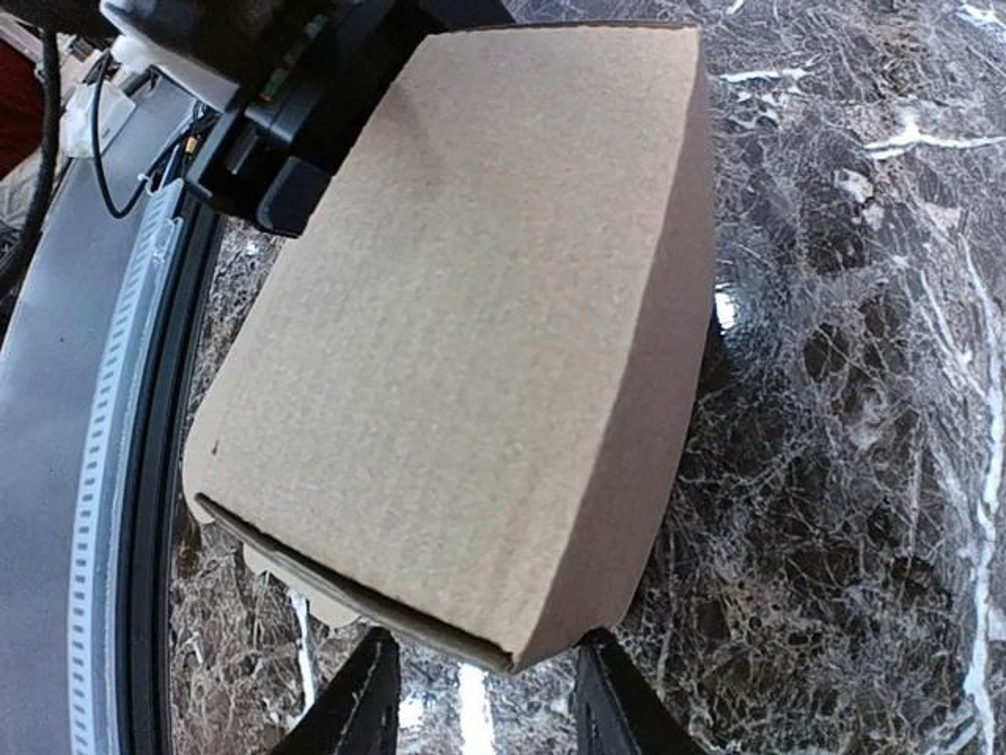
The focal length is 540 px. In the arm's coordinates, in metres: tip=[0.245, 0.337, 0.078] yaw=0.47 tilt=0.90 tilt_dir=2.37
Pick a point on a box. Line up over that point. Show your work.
Box: pixel (494, 299)
Spot straight below the gripper: (575, 627)
Error right in the picture ≈ 0.016 m, after correcting for the viewing angle (in raw pixels, the point is left of the landing spot)
Error up in the picture ≈ 0.053 m
Picture right, in the arm's axes = (cos(yaw), sin(yaw)) = (cos(0.47), sin(0.47)) = (0.892, 0.453)
Picture up, in the arm's axes = (-sin(yaw), cos(yaw)) = (-0.453, 0.892)
Move = error right × picture right + error up × picture up = 0.016 × (0.892, 0.453) + 0.053 × (-0.453, 0.892) = (-0.010, 0.055) m
Target = tip + move = (0.245, 0.337) + (-0.010, 0.055) = (0.235, 0.392) m
Distance to move = √((-0.010)² + 0.055²) = 0.056 m
Lined up to begin with (within 0.02 m)? 0.056 ≥ 0.02, so no
